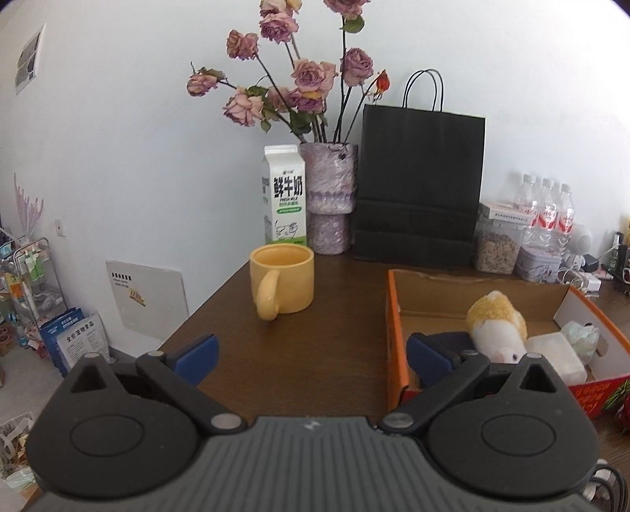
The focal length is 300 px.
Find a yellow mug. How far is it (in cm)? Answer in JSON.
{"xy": [280, 269], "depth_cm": 39.4}
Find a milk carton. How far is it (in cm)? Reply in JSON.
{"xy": [283, 175], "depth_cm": 54.3}
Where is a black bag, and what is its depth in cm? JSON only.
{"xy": [421, 162], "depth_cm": 53.4}
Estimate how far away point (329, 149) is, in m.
0.548
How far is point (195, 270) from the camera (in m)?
0.888
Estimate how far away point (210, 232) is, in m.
0.823
